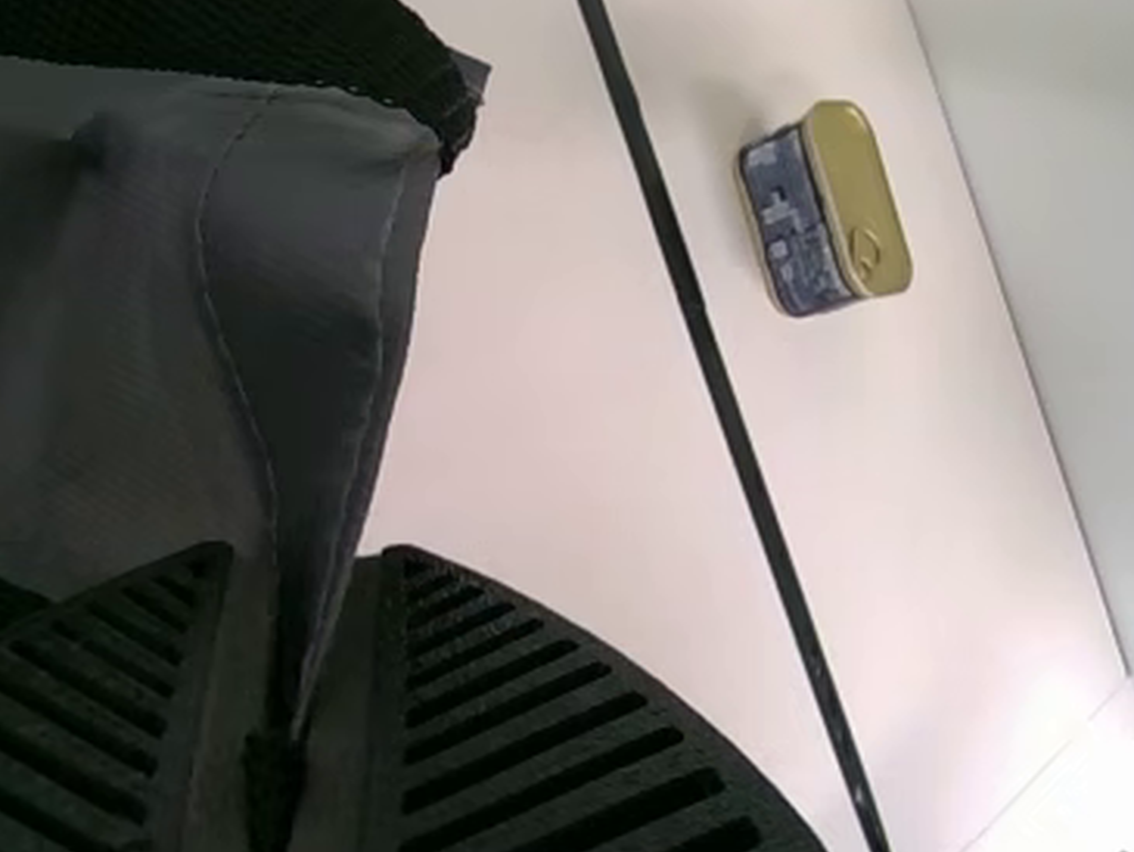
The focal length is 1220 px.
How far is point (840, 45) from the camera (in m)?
0.70
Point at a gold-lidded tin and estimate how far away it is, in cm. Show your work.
Location: (815, 194)
Edges: (796, 125), (849, 304)
Apparent size = sqrt((849 - 796)**2 + (304 - 125)**2) = 187 px
Physical size ~ 9.0 cm
Distance = focal length * physical size / apparent size = 1220 * 9.0 / 187 = 58.7 cm
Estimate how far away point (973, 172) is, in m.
0.77
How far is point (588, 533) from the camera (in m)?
0.51
